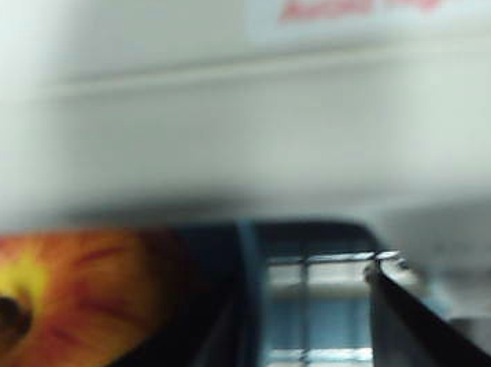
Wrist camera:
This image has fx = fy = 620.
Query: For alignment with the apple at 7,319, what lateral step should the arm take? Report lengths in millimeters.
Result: left: 59 millimeters
